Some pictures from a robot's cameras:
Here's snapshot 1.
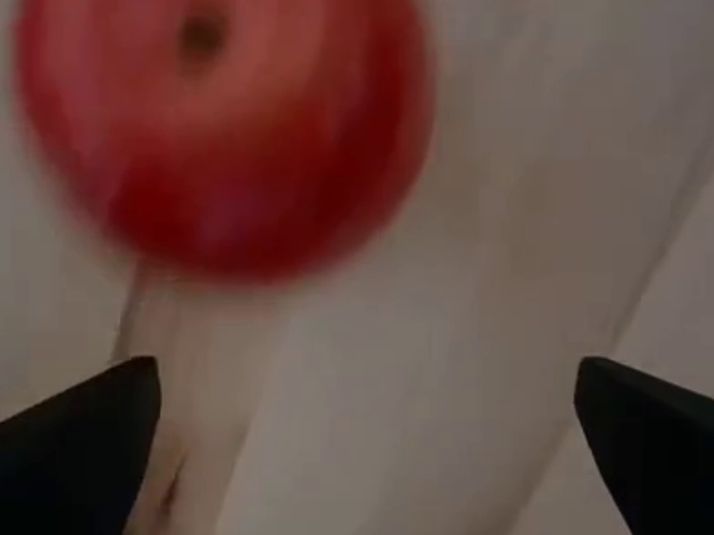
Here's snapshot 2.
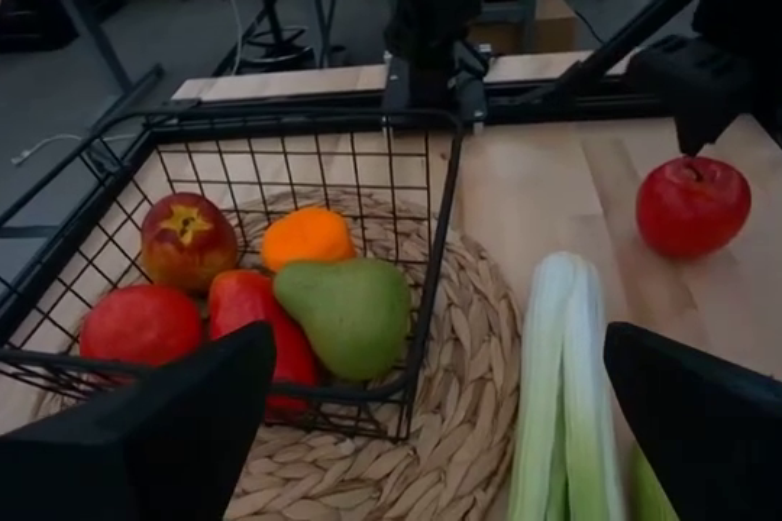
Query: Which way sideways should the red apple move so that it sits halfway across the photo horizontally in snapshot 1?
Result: right
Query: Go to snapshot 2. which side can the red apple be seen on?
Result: right
